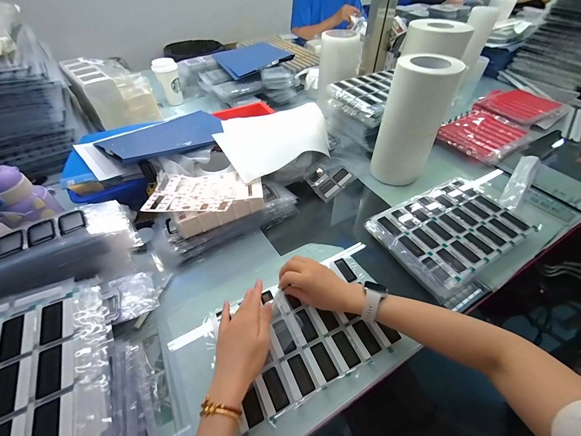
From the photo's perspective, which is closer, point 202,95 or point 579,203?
point 579,203

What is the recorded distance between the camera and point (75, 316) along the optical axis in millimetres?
342

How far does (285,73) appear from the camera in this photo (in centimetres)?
91.0

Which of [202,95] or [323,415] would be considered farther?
[202,95]

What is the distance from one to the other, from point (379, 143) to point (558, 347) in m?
1.29

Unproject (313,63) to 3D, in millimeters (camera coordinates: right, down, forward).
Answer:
(98, -654, 1078)

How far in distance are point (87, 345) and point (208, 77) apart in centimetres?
97.3

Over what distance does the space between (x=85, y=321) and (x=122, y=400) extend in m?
0.12

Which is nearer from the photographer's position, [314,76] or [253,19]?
[314,76]

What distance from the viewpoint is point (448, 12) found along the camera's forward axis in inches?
55.01

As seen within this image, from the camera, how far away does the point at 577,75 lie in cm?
112.8

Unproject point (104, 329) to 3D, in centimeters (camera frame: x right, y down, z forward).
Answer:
(-25.7, 15.4, 35.2)

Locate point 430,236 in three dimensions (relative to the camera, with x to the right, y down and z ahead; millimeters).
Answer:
(293, 39, 533)

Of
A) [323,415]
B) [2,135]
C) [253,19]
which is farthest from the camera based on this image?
[253,19]

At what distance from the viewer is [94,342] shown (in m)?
0.33

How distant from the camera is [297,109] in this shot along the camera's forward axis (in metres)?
0.79

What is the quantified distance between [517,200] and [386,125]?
38.7 centimetres

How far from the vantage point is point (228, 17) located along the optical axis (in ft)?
7.58

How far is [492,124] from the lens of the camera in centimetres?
84.7

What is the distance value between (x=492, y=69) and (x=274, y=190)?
4.426 feet

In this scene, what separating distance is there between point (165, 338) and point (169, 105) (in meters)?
0.95

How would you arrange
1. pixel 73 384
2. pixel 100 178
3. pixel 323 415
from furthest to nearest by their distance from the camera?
pixel 100 178, pixel 323 415, pixel 73 384

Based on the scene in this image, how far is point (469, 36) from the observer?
77.0cm
